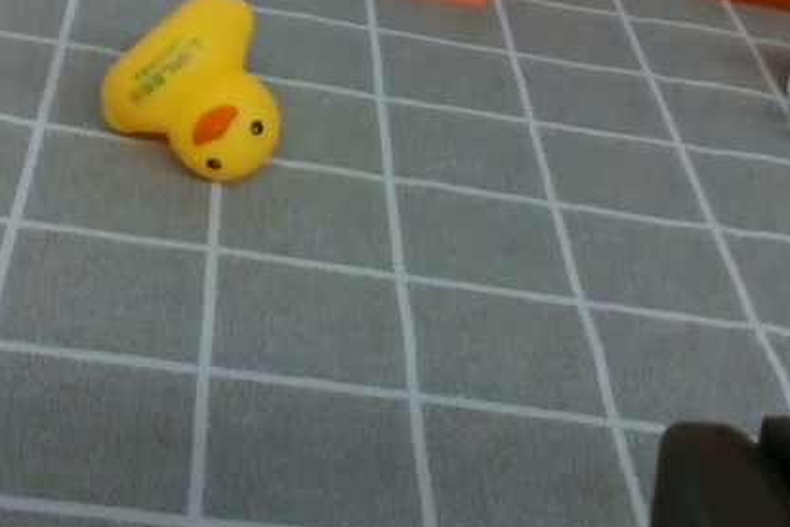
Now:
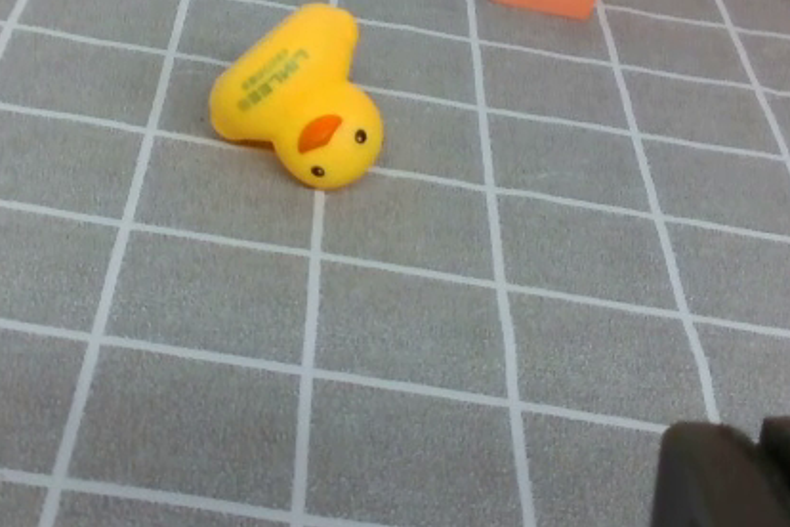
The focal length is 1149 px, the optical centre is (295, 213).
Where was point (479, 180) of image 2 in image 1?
[378, 170]
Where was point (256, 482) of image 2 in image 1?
[151, 487]
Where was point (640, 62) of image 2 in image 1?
[536, 49]
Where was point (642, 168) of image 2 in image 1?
[538, 156]
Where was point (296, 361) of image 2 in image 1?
[193, 360]
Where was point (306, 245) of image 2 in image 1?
[202, 239]
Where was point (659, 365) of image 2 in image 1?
[556, 353]
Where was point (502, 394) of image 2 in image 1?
[402, 386]
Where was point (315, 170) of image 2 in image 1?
[211, 163]
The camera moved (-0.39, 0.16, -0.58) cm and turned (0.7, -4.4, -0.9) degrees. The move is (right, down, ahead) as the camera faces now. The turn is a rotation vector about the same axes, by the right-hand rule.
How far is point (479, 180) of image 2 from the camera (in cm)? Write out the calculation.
Match in image 1: (378, 170)
Lens distortion: small
Corrected for the turn = (378, 170) rotated by (-0.7, 4.4, 0.9) degrees = (468, 186)
Shift in x = 468 - 479 = -11 px
Pixels from centre = 468 - 295 = 173 px
Depth = (focal length * move right - pixels from centre * move ahead) / shift = (1149 * (-0.39) - 173 * (-0.58)) / (-11) = (-448.11 - (-100.34)) / (-11) = -347.77 / (-11) = 31.6 cm
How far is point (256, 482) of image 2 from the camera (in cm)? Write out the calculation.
Match in image 1: (151, 487)
Lens distortion: small
Corrected for the turn = (151, 487) rotated by (-0.7, 4.4, 0.9) degrees = (235, 498)
Shift in x = 235 - 256 = -21 px
Pixels from centre = 235 - 295 = -60 px
Depth = (focal length * move right - pixels from centre * move ahead) / shift = (1149 * (-0.39) - (-60) * (-0.58)) / (-21) = (-448.11 - 34.8) / (-21) = -482.91 / (-21) = 23.0 cm
